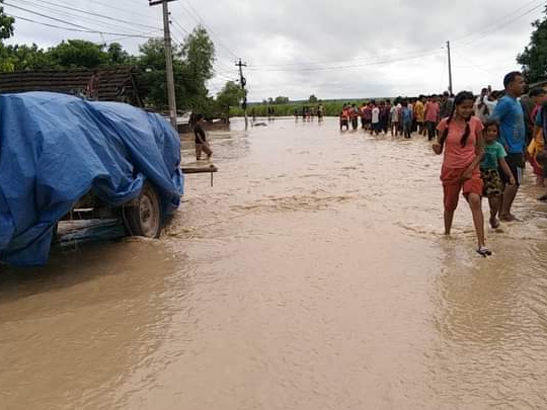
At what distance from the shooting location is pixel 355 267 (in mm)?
5331

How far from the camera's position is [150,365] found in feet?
11.2

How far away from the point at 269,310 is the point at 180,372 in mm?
1151

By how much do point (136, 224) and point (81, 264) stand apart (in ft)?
3.15

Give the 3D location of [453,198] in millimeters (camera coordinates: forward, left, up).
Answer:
(5993, -2069, 70)

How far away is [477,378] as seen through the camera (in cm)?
309

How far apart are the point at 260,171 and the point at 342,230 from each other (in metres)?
7.16

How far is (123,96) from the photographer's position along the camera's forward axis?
2498 centimetres

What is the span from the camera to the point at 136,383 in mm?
3197

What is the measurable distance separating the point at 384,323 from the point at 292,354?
856 mm

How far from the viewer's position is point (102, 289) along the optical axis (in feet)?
16.3

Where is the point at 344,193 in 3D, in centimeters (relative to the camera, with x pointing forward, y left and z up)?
(985, -135, 21)

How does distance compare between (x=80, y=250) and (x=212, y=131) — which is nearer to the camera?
(x=80, y=250)

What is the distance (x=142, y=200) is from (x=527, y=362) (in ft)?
16.0

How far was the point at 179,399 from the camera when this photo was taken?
299 cm

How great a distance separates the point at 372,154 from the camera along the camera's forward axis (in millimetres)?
16525

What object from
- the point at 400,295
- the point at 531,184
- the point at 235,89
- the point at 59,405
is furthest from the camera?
the point at 235,89

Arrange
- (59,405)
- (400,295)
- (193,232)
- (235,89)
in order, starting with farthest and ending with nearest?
(235,89) > (193,232) > (400,295) > (59,405)

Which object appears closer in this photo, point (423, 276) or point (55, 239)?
point (423, 276)

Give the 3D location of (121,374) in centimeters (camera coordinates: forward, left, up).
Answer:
(331, 97, -108)

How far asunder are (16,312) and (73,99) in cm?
239

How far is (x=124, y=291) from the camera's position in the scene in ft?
16.1

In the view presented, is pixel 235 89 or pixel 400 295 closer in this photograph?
pixel 400 295
